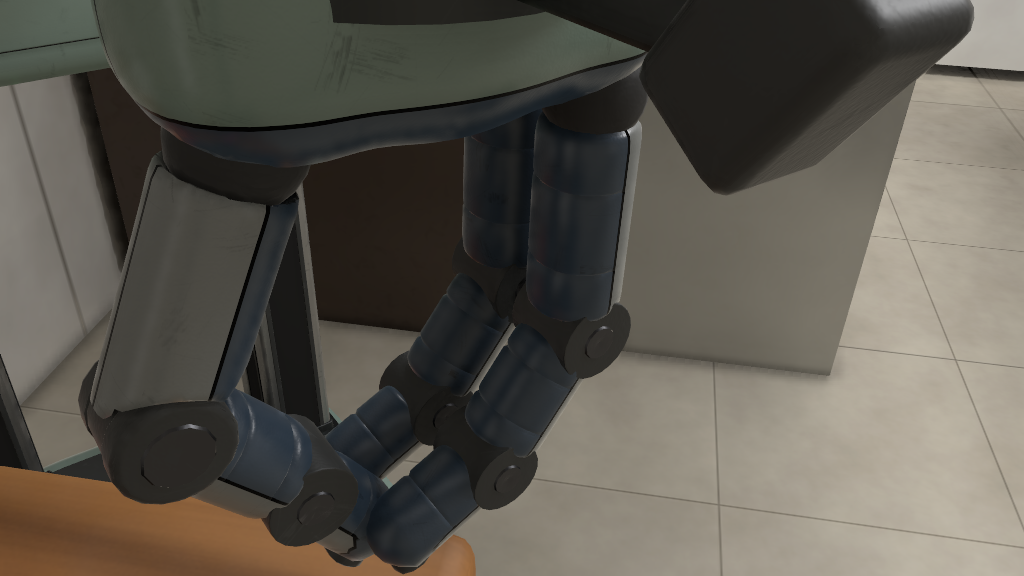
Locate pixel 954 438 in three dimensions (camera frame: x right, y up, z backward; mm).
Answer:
(823, -280, -1653)

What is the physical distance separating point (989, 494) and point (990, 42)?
2.216 m

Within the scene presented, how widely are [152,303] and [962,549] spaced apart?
157.8 centimetres

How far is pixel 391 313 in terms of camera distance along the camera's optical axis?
1863 millimetres

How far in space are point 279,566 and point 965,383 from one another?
1.763 m

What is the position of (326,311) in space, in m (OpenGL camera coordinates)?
(-0.394, -0.050, -1.889)

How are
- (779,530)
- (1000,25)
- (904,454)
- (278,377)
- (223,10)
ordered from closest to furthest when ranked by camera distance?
(223,10), (278,377), (779,530), (904,454), (1000,25)

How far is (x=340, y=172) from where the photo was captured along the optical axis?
5.565ft

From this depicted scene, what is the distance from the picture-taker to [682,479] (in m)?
1.547

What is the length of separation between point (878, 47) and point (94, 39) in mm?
604

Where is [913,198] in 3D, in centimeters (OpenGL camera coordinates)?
(110.9, 24.7, -245.3)

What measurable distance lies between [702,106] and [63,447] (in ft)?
5.630

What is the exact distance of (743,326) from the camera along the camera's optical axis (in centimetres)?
176.3

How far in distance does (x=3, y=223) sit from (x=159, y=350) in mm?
1658

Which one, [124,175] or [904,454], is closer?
[904,454]

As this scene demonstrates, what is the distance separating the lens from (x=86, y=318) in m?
1.833

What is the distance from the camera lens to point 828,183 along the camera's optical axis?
5.152ft

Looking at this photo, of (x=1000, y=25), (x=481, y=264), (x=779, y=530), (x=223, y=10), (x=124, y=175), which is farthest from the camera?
(x=1000, y=25)

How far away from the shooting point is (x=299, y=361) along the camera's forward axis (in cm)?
115.5

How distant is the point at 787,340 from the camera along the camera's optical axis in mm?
1765

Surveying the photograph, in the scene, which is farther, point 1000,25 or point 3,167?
point 1000,25

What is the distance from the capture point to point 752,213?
1626 millimetres

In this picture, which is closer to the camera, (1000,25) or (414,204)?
(414,204)
